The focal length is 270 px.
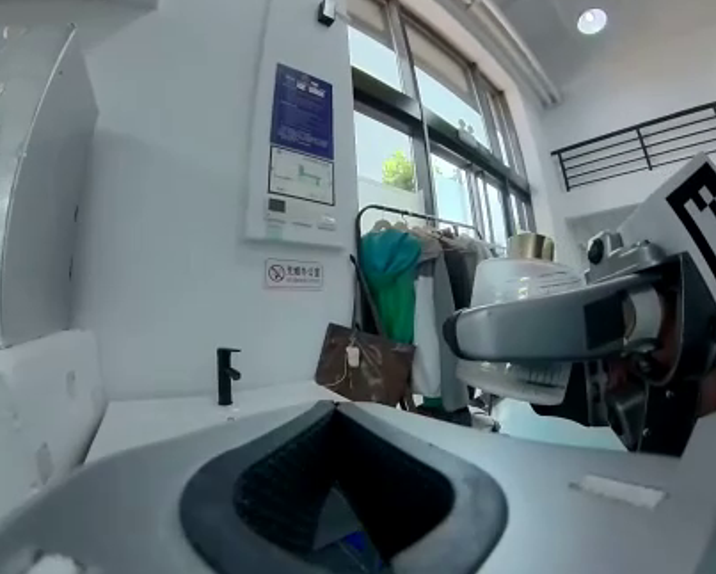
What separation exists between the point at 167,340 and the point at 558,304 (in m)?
0.935

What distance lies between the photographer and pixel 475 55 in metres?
3.007

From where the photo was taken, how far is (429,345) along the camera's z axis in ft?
3.501

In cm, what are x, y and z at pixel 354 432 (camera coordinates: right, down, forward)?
(0.0, 5.4, 9.3)

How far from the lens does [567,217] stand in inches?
149.68

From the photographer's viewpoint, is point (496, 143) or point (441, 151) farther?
point (496, 143)

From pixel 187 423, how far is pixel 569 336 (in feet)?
2.592

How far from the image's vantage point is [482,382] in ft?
0.394

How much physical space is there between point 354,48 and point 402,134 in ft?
2.816

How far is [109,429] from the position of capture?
0.451 metres

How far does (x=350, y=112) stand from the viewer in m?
1.204

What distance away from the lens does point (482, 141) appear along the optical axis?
2.898 meters

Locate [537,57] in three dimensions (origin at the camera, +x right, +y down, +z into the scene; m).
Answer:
(2.942, -3.521, 3.025)

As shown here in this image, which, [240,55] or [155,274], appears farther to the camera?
[240,55]

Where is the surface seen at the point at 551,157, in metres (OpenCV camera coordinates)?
(3.443, -2.203, 3.935)

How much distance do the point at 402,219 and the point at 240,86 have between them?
97.2 centimetres

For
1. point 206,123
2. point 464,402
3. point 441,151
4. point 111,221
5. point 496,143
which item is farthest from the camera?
point 496,143

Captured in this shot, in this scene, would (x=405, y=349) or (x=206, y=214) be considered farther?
(x=405, y=349)

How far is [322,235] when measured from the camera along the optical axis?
1.052m

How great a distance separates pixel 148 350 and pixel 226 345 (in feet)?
0.841

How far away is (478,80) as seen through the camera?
3222mm

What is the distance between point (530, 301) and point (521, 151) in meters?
4.713

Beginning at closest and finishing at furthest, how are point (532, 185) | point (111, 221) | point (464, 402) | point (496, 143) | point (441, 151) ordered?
point (111, 221) < point (464, 402) < point (441, 151) < point (496, 143) < point (532, 185)
